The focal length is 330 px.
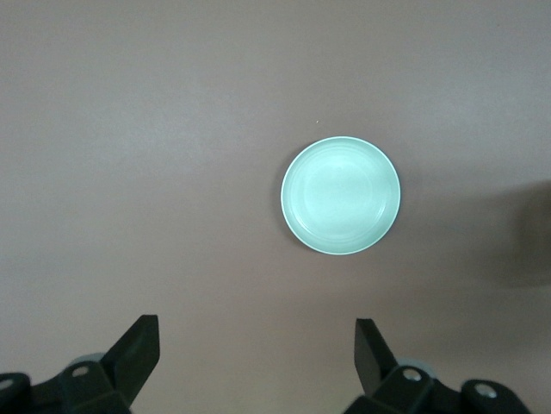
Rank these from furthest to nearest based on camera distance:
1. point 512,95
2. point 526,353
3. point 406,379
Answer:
point 526,353 → point 512,95 → point 406,379

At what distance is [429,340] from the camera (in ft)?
1.841

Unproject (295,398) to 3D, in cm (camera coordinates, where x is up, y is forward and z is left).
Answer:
(-33.0, 58.6, -3.1)

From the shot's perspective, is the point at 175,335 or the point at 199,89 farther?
the point at 175,335

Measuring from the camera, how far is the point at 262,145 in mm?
529

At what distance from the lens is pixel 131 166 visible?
53.9 centimetres

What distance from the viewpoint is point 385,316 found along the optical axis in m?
0.566

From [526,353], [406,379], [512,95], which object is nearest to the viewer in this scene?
[406,379]

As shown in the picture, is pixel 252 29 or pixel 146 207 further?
pixel 146 207

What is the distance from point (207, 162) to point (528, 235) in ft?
1.726

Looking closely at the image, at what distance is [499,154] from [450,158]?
0.242 ft

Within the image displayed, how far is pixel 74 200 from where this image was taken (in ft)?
1.810

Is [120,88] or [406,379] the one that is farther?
[120,88]

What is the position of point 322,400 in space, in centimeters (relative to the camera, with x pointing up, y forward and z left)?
(-33.3, 58.6, -7.8)

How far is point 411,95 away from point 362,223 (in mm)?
210

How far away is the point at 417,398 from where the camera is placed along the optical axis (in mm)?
87

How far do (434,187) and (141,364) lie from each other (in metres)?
0.508

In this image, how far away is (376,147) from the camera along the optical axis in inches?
20.34

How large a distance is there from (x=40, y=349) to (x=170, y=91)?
1.676 feet

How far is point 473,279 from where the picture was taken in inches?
21.40

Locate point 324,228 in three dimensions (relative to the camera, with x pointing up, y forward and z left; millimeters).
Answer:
(-28, 540, -75)

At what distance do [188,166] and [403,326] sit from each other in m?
0.443

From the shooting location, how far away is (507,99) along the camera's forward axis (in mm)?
499
